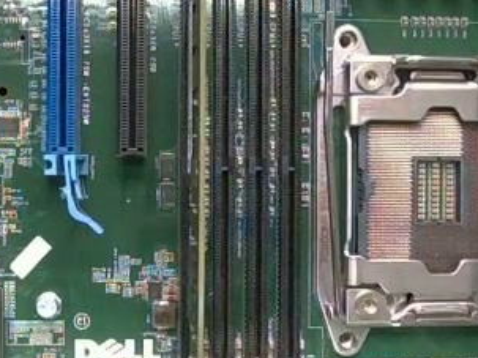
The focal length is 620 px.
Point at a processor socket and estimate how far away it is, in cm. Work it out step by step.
Pixel: (431, 145)
Edge pixels: (432, 57), (437, 325)
Size in the image = √((437 − 432)² + (325 − 57)²) = 268 px
Physical size ≈ 8.4 cm
Depth = focal length × physical size ÷ size in the image = 620 × 8.4 ÷ 268 = 19.4 cm
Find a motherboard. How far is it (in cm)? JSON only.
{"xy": [193, 82], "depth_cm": 19.3}
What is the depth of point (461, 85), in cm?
19.4
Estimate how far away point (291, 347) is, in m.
0.193
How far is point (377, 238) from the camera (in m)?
0.194
